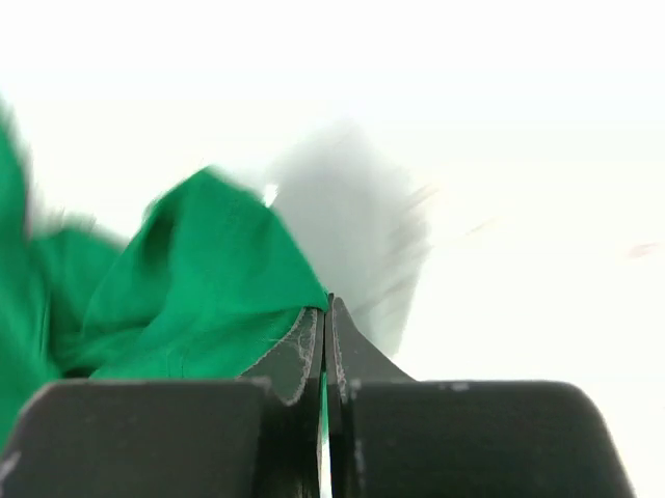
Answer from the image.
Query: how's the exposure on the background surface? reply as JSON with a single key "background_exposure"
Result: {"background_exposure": "overexposed"}
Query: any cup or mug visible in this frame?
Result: No, there's no cup or mug in view.
Query: From the camera, how far is the green cloth located at (x=198, y=280)? Use centimetres. Reply in plain English.
Result: Roughly 22.1cm from the viewpoint.
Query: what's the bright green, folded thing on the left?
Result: A piece of cloth
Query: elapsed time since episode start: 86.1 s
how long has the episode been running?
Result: The episode has been running for 86.1 s.
